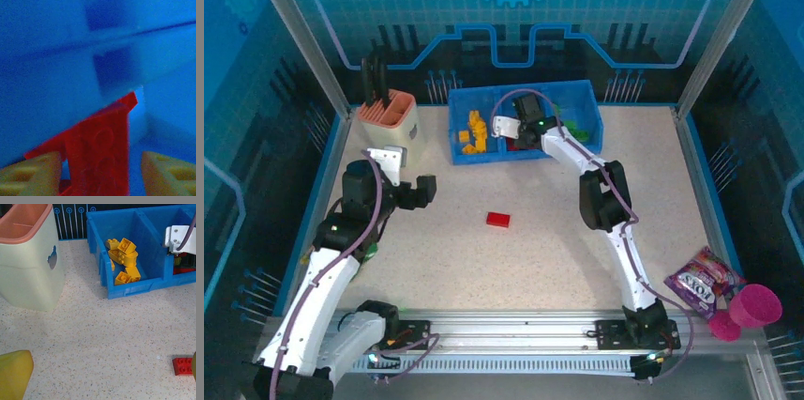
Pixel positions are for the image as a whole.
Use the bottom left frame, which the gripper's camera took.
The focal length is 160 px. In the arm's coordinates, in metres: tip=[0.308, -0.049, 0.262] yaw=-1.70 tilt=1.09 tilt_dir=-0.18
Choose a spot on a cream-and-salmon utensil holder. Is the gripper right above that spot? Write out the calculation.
Cream-and-salmon utensil holder: pixel (18, 263)
Spot straight below the gripper: (98, 397)
Error right in the picture ≈ -0.139 m
Error up in the picture ≈ 0.163 m
Picture right, in the arm's axes = (cos(yaw), sin(yaw)) = (cos(-1.70), sin(-1.70)) = (-0.129, -0.992)
Picture up, in the arm's axes = (-sin(yaw), cos(yaw)) = (0.992, -0.129)
Move = error right * picture right + error up * picture up = -0.139 * (-0.129, -0.992) + 0.163 * (0.992, -0.129) = (0.180, 0.117) m
New position = tip + move = (0.308, -0.049) + (0.180, 0.117) = (0.488, 0.068) m
Distance to move = sqrt(0.180^2 + 0.117^2) = 0.215 m
Lined up (within 0.02 m)? 0.215 >= 0.02, so no
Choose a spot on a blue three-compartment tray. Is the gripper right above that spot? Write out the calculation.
Blue three-compartment tray: pixel (134, 289)
Spot straight below the gripper: (98, 397)
Error right in the picture ≈ 0.073 m
Error up in the picture ≈ 0.222 m
Picture right, in the arm's axes = (cos(yaw), sin(yaw)) = (cos(-1.70), sin(-1.70)) = (-0.129, -0.992)
Picture up, in the arm's axes = (-sin(yaw), cos(yaw)) = (0.992, -0.129)
Move = error right * picture right + error up * picture up = 0.073 * (-0.129, -0.992) + 0.222 * (0.992, -0.129) = (0.211, -0.101) m
New position = tip + move = (0.308, -0.049) + (0.211, -0.101) = (0.519, -0.150) m
Distance to move = sqrt(0.211^2 + (-0.101)^2) = 0.234 m
Lined up (within 0.02 m)? 0.234 >= 0.02, so no
